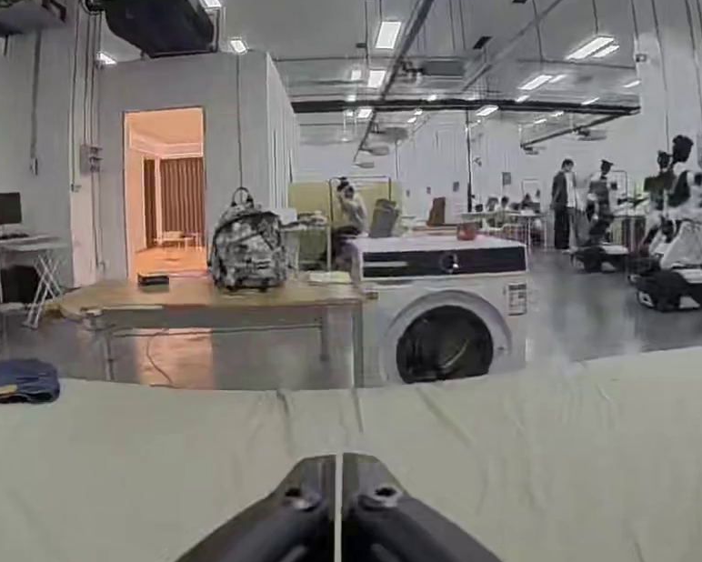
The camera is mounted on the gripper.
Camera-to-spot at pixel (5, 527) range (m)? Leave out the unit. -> 0.55
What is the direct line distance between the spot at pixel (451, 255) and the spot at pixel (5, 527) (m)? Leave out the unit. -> 1.47
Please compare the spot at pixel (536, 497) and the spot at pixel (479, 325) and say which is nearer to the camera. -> spot at pixel (536, 497)
